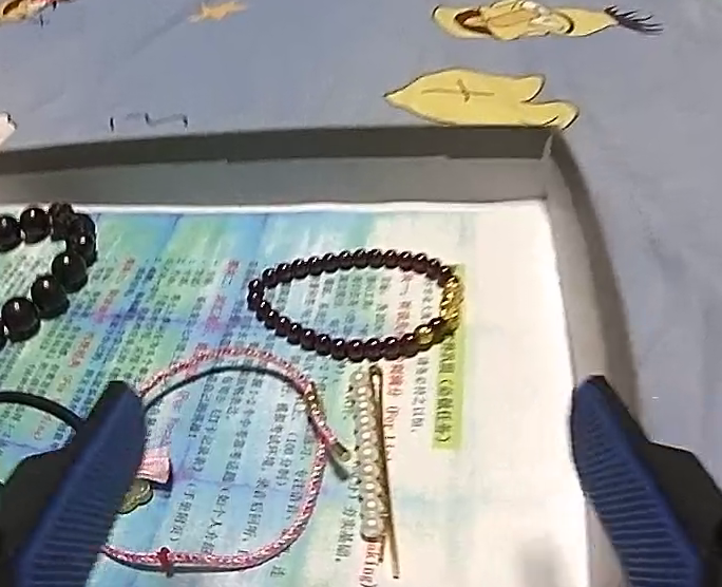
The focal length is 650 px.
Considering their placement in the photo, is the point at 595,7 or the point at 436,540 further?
the point at 595,7

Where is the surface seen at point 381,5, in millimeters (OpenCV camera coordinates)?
(16, -217, 460)

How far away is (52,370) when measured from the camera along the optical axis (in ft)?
0.702

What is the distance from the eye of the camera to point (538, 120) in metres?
0.308

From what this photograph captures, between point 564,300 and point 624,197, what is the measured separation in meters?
0.074

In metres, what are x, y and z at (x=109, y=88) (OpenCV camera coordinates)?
(-0.165, -0.131, 0.387)

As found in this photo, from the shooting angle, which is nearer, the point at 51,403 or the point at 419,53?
the point at 51,403

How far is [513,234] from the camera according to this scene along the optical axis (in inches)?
9.43

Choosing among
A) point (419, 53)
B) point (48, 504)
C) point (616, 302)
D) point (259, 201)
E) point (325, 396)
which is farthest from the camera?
point (419, 53)

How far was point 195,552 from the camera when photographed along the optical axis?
162mm

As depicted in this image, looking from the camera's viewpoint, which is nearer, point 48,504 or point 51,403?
point 48,504

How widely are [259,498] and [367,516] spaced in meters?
0.031

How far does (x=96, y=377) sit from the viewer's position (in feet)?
0.689

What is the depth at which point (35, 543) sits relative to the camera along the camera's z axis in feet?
0.236

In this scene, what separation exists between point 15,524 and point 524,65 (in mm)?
363

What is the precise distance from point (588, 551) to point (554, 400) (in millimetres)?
49

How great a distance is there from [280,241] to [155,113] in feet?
0.509

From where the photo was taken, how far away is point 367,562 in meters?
0.157

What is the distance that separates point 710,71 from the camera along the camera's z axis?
0.345 m

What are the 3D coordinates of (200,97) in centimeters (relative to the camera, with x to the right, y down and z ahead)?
(-9.5, -11.4, 36.1)

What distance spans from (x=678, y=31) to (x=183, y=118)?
0.341 meters

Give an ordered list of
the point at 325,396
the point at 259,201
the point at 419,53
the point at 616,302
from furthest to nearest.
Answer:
the point at 419,53 > the point at 259,201 > the point at 325,396 > the point at 616,302

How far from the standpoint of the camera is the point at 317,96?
0.350 metres
